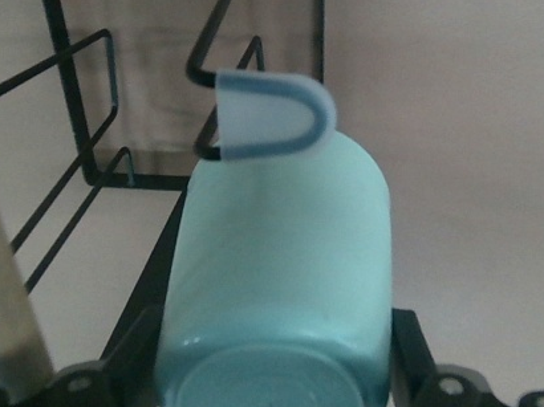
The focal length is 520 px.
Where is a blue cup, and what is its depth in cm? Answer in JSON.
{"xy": [271, 365], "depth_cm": 11.5}
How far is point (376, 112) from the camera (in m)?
0.266
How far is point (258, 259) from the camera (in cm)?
12.5
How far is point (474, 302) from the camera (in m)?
0.327
